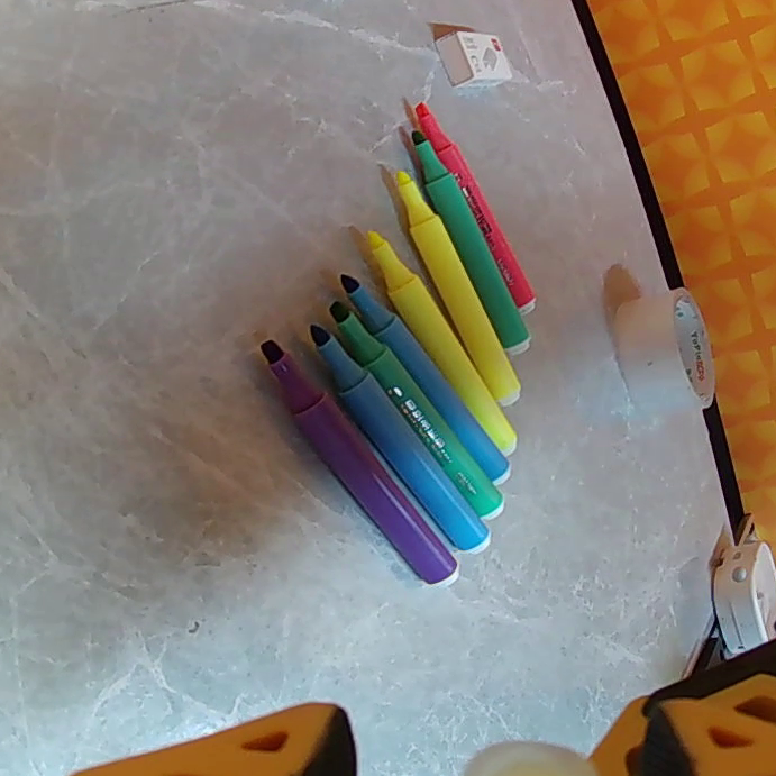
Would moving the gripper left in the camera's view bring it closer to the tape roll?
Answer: No.
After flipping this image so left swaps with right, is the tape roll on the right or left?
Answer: Left.
